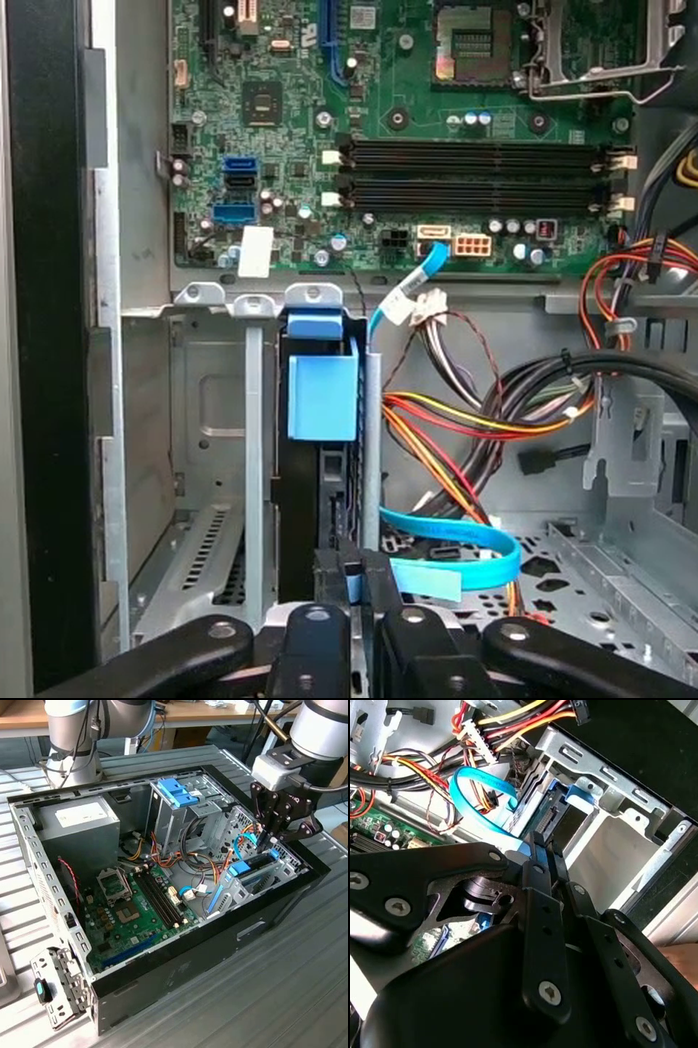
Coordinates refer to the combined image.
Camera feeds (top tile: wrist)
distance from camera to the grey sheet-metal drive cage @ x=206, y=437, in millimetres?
328 millimetres
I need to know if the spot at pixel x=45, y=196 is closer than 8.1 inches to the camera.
Yes
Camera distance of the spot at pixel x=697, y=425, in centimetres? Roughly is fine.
24 centimetres
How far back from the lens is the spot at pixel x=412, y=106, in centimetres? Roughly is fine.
30 centimetres
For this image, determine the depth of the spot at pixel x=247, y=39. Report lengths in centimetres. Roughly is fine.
30 centimetres
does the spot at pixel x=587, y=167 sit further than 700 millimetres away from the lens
No
